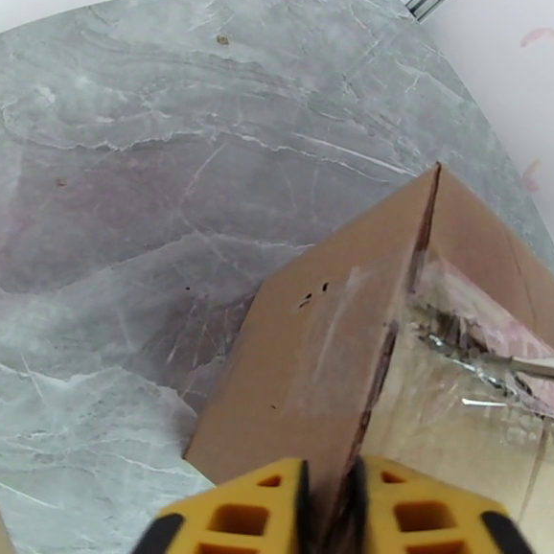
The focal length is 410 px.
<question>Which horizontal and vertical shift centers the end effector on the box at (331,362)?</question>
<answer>Translate 0.3 cm to the left and 0.7 cm up.</answer>
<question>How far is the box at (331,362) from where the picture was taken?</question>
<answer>11.6 cm.</answer>
